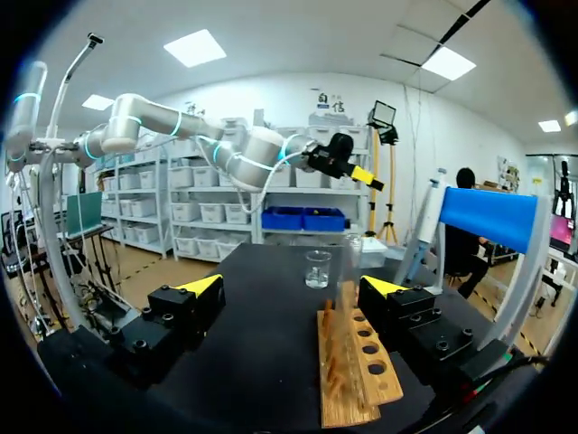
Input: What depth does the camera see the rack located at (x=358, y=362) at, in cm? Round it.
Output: Its depth is about 14 cm.
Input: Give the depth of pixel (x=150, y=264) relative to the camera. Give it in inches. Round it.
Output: Estimated at 75 in.
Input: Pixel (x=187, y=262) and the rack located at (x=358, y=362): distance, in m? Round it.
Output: Somewhere around 2.47 m.
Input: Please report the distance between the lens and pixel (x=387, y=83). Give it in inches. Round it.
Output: 82 in from the camera.
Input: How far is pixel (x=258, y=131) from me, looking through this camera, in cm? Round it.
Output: Maybe 45 cm.
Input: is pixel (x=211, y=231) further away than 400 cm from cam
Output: no
